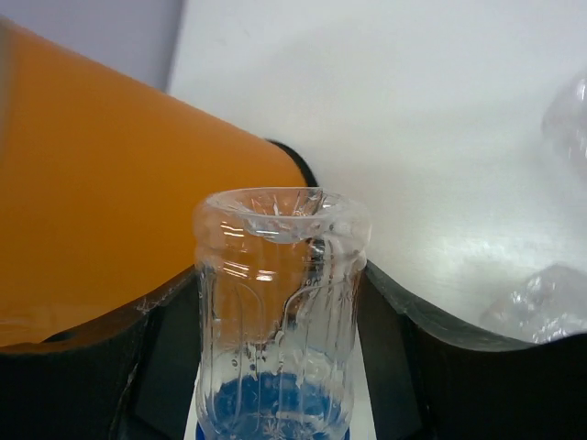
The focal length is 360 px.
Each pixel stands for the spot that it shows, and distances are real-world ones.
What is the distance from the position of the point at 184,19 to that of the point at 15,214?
558mm

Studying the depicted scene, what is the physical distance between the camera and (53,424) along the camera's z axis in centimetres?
5.8

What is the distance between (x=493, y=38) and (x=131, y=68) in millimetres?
514

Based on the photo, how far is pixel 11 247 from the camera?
16.4 centimetres

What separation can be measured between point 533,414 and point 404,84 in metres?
0.299

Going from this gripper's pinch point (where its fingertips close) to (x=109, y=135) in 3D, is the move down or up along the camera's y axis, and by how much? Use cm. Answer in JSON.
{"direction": "up", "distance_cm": 6.7}

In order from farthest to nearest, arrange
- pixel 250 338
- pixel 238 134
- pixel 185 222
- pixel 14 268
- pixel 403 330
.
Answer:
pixel 238 134 → pixel 185 222 → pixel 14 268 → pixel 250 338 → pixel 403 330

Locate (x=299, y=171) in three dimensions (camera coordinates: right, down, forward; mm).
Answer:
(4, -47, 337)

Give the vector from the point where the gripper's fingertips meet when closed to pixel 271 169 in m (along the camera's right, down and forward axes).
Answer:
(-0.014, -0.064, 0.154)

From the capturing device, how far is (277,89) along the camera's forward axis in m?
0.407

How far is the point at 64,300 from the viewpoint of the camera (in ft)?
0.614

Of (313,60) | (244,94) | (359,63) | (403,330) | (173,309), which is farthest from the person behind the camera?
(244,94)

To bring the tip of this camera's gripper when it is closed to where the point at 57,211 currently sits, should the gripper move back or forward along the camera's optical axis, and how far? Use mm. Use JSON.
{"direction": "forward", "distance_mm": 26}

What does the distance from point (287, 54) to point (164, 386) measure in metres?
0.390

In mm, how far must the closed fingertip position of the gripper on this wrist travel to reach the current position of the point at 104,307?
118

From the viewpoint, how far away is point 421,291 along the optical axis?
258 millimetres

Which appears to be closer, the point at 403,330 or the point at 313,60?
the point at 403,330

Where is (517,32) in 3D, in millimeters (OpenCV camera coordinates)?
(155, -132, 249)

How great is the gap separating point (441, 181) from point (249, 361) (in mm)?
196

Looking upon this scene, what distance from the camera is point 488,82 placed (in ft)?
0.838

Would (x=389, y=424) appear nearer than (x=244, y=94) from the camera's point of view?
Yes

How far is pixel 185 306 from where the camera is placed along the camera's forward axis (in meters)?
0.117

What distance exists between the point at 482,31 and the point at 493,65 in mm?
31

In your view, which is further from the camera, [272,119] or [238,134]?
[272,119]

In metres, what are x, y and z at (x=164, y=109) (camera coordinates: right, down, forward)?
(-0.088, -0.076, 0.242)

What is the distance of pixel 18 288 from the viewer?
17.2 cm

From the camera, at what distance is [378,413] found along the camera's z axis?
0.110 meters
